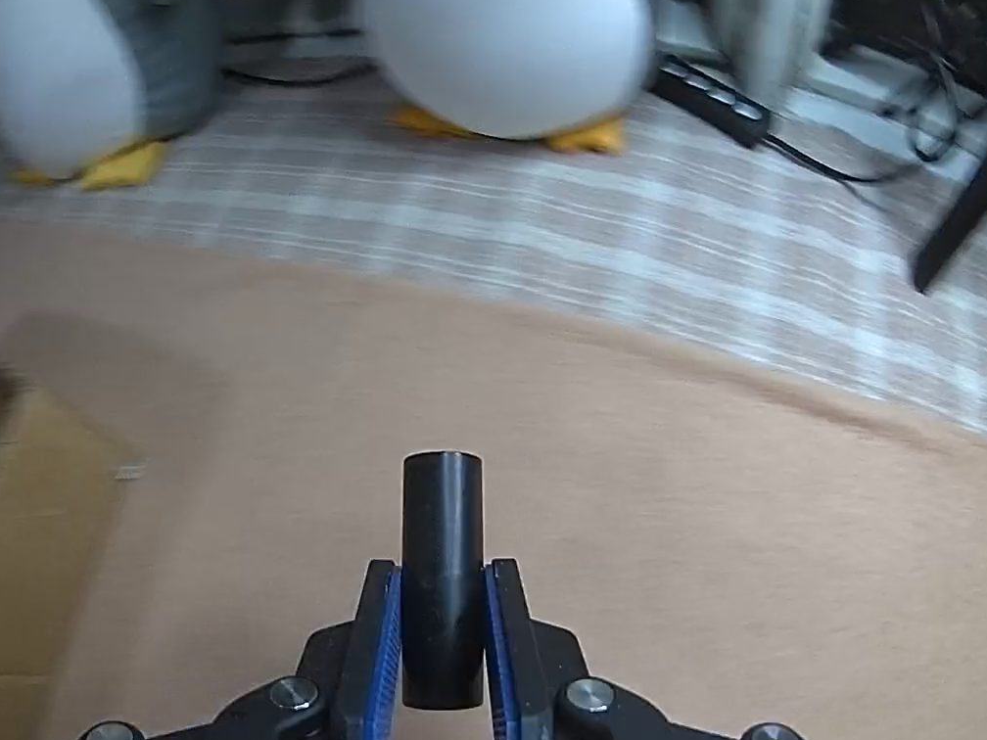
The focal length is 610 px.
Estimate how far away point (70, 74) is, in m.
0.242
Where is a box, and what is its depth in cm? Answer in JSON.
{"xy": [46, 515], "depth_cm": 17.5}
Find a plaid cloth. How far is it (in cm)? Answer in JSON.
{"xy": [535, 211], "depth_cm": 23.0}
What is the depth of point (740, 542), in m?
0.165
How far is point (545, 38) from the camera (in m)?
0.185
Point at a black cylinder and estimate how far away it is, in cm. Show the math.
Position in the image: (444, 515)
Edge pixels: (443, 450), (443, 711)
Apparent span = 711 − 450 = 261 px
Real span ≈ 5.2 cm
Depth = focal length × real span / apparent span = 610 × 5.2 / 261 = 12.2 cm
